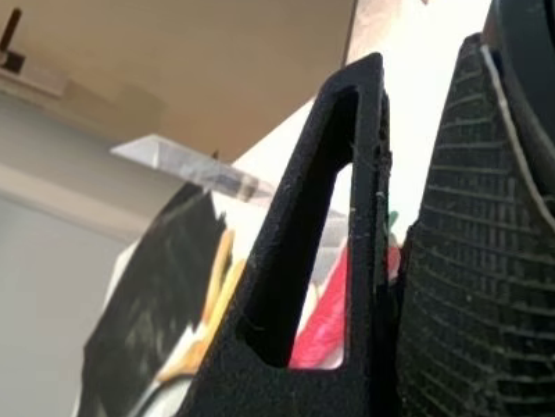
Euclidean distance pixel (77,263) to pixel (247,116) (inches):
30.5
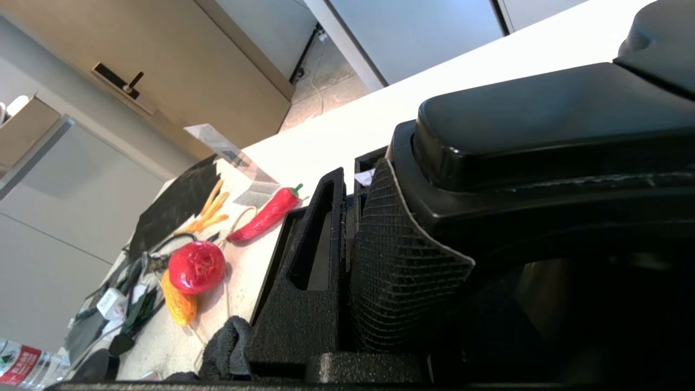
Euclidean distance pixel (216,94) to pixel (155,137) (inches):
21.5
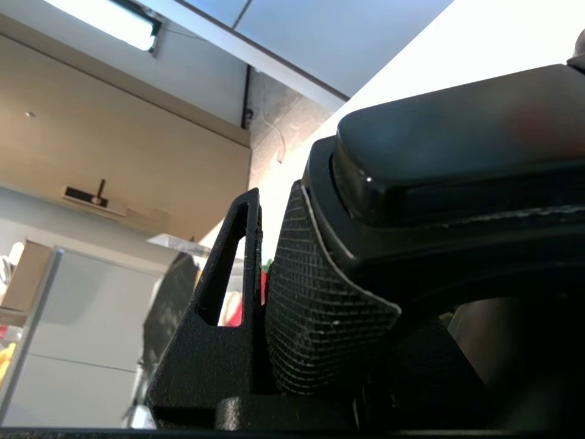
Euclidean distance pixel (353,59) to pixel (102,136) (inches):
64.3
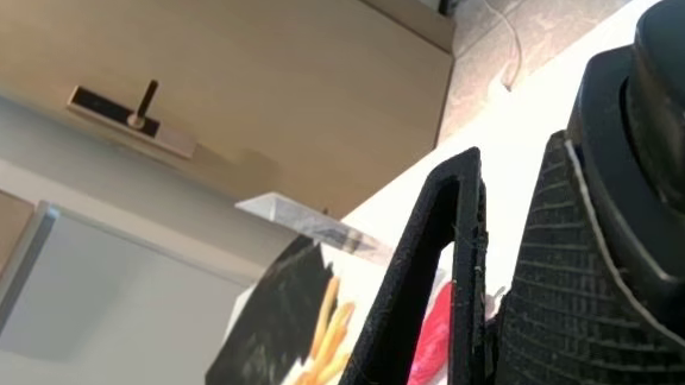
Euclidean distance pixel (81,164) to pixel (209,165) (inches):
14.2
